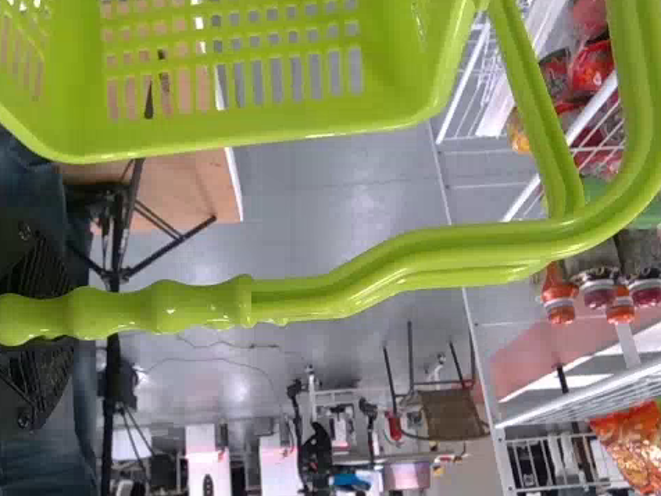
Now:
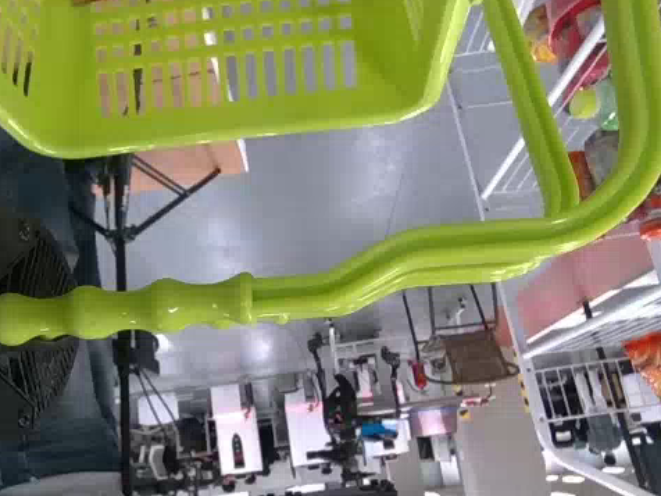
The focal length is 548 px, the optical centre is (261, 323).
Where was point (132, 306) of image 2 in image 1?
moved
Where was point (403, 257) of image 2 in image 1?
moved
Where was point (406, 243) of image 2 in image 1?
moved
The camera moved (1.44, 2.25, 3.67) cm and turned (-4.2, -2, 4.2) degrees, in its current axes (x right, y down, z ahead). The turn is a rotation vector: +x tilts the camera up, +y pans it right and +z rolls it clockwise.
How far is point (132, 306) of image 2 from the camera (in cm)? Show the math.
Match in image 1: it moved, so can't triangulate
Depth by eye ≈ 15.6 cm
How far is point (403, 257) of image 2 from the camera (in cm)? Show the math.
Match in image 1: it moved, so can't triangulate
Depth by eye ≈ 16.4 cm
